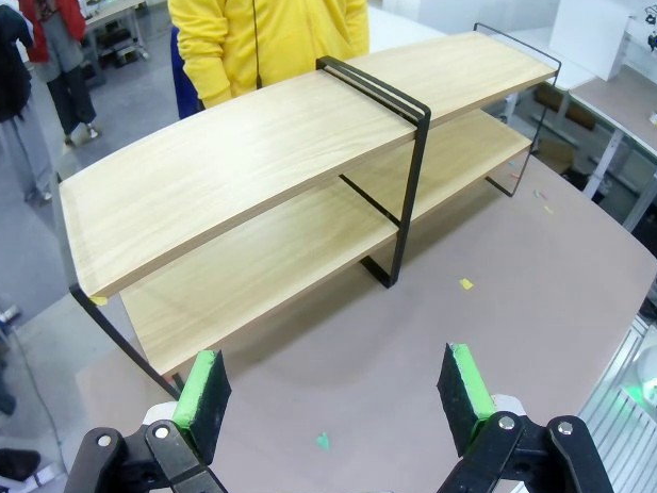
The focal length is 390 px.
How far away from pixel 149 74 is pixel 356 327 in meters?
3.208

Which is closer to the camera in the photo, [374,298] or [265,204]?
[265,204]

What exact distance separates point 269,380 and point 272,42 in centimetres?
62.7

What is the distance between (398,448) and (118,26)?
414.7 cm

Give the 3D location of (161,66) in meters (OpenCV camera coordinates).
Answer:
(-1.479, -1.605, 2.956)

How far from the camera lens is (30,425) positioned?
3.579 feet

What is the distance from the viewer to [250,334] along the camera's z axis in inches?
25.26

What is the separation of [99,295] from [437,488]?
51.1cm

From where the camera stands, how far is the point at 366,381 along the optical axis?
588 millimetres

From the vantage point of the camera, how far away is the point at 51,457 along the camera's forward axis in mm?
1027

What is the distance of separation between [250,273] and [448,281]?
38.0 centimetres

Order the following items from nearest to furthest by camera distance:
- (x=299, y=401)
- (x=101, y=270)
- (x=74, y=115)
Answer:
(x=101, y=270) < (x=299, y=401) < (x=74, y=115)

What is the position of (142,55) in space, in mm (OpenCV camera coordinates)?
(-1802, -1860, 3133)

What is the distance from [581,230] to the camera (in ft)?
2.573

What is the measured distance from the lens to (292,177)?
385 millimetres

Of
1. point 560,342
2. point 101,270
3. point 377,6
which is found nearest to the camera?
point 101,270

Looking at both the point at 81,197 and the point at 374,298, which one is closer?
the point at 81,197

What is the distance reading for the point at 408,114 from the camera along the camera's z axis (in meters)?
0.436

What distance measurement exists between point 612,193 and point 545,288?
1821mm

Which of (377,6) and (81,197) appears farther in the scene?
(377,6)

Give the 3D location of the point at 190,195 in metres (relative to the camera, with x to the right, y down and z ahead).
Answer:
(-0.141, -0.052, 0.375)

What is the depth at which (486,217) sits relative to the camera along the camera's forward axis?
806 millimetres

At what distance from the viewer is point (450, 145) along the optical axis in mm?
706
